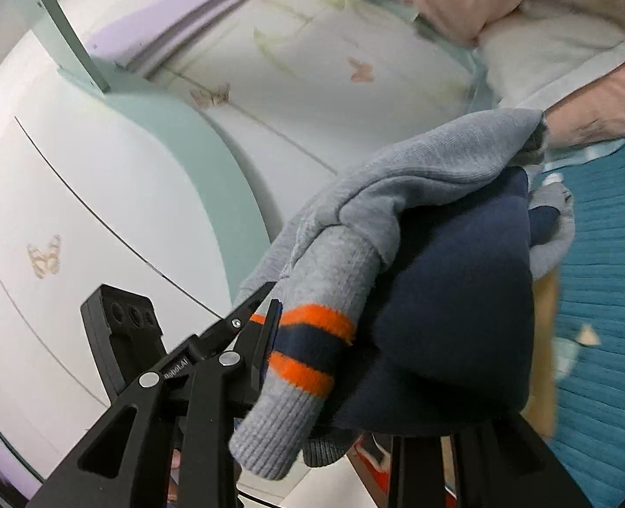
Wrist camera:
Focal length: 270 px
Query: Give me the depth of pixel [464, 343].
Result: 7.2 centimeters
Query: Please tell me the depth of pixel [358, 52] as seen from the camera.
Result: 63.0 centimeters
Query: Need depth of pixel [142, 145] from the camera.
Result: 49.8 centimeters
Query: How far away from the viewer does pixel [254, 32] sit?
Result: 56.3 centimeters
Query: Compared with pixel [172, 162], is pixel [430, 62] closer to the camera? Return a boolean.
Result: False
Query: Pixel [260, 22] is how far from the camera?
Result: 56.6 centimeters
